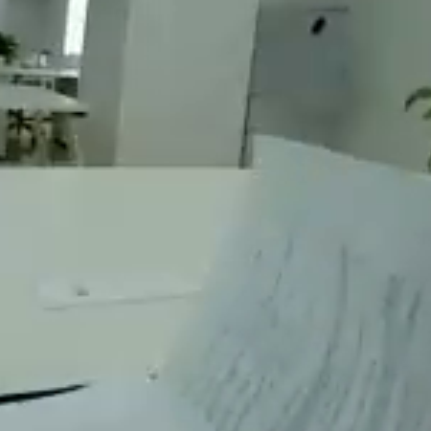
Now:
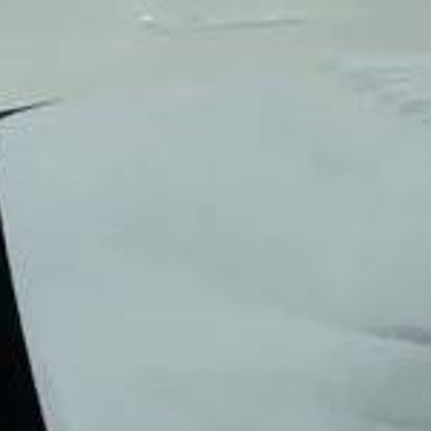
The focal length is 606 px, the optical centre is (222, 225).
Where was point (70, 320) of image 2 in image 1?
out of view
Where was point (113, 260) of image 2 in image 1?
out of view
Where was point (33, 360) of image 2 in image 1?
out of view
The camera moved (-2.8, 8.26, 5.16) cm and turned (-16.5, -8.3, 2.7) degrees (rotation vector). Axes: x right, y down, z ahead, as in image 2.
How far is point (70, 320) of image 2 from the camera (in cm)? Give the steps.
In image 1: out of view, so can't triangulate
Depth ≈ 17.6 cm
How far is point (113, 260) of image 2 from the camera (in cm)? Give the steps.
In image 1: out of view, so can't triangulate
Depth ≈ 20.1 cm
